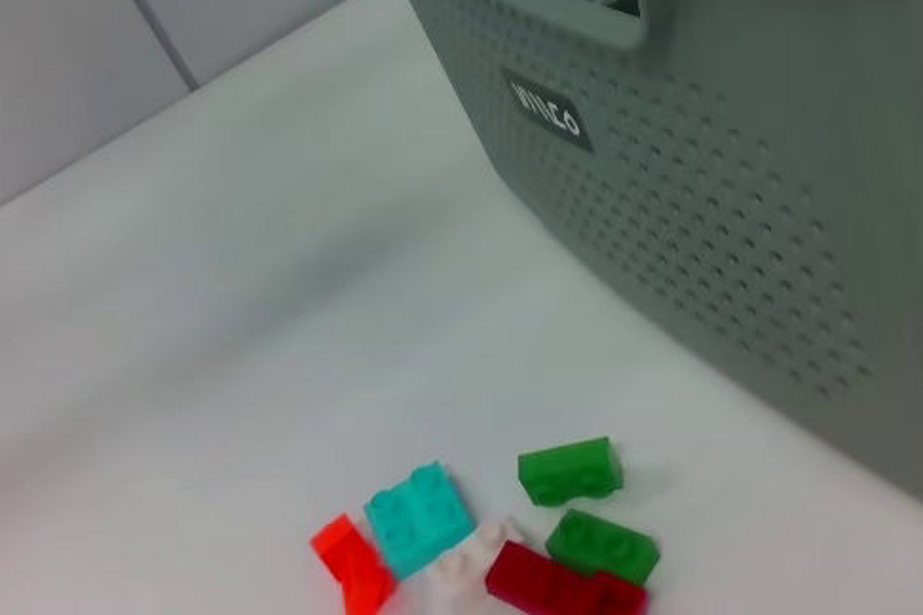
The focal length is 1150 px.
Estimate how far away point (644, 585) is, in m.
0.35
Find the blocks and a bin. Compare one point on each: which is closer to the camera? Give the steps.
Blocks: at (572, 473), depth ≈ 38.2 cm
Bin: at (726, 181), depth ≈ 29.8 cm
Compare the depths: 29.8 < 38.2
Closer to the camera: bin
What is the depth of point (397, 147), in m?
0.63
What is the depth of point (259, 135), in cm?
70.9
